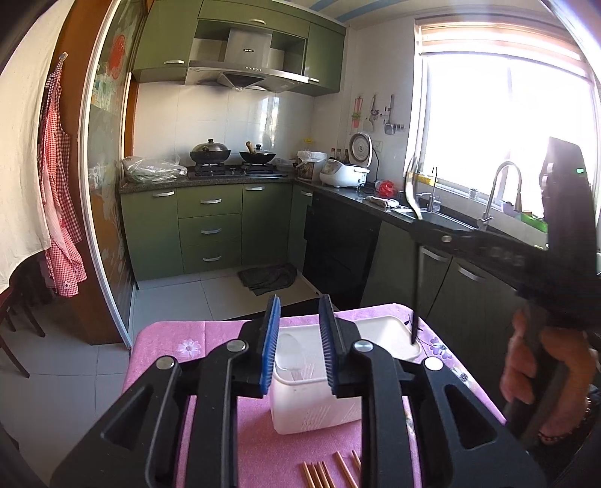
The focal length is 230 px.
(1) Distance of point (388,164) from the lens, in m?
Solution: 1.6 m
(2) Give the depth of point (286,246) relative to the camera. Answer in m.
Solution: 2.0 m
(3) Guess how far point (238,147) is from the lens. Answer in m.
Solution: 1.9 m
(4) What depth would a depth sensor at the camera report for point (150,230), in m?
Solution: 1.3 m
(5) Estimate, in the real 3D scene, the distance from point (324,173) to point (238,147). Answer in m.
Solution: 0.9 m
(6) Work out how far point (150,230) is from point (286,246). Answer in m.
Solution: 1.1 m
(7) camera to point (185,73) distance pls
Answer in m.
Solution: 1.2 m
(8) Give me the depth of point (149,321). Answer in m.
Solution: 1.2 m
